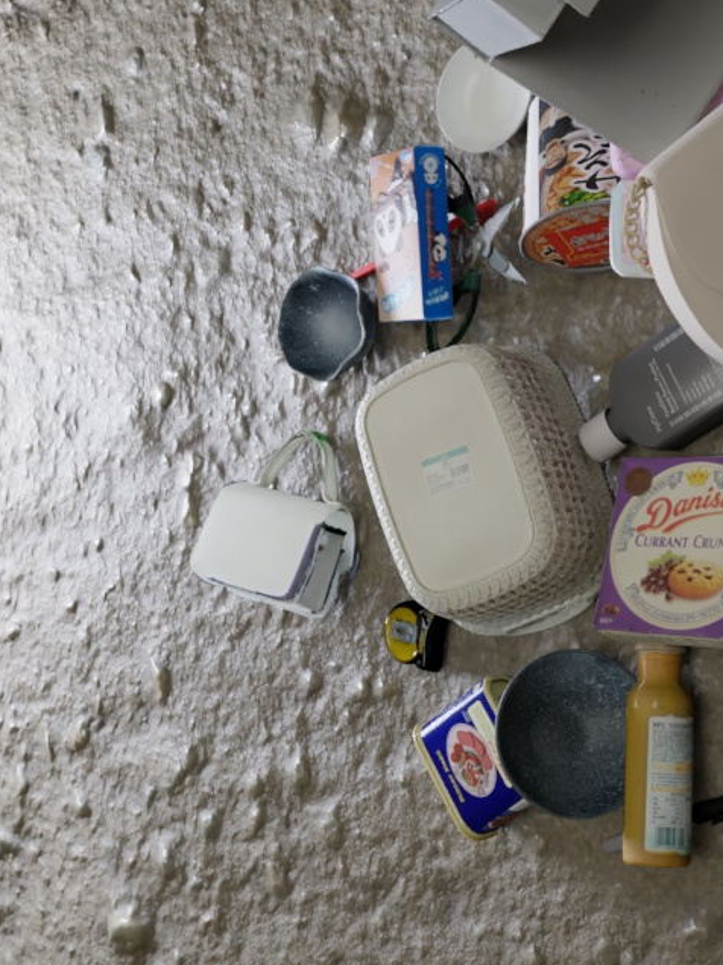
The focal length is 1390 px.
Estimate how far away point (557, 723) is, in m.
1.123
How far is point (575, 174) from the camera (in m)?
1.073
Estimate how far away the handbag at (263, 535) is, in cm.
136.0
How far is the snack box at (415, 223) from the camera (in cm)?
125.0
